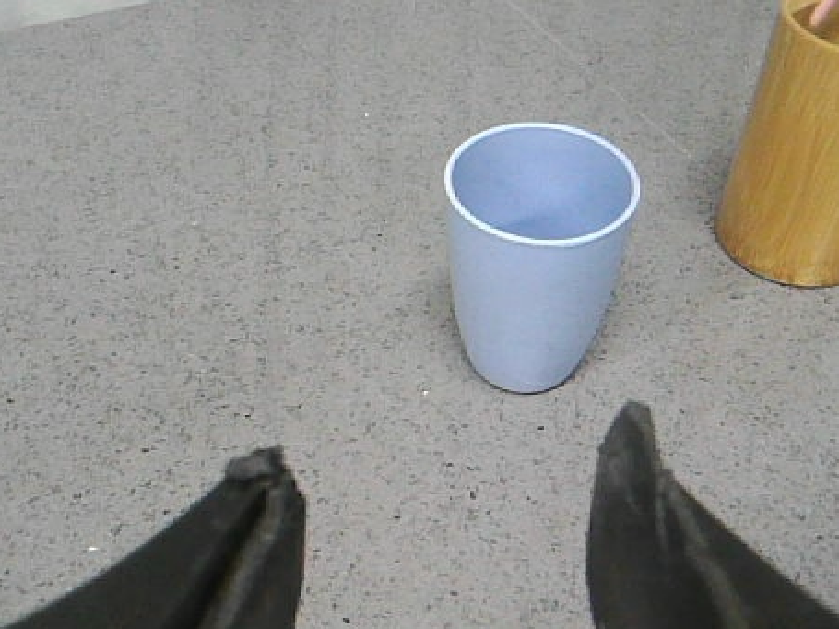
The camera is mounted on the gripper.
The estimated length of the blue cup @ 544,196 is twelve centimetres.
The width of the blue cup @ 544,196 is seven centimetres.
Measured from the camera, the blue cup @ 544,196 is forty-one centimetres away.
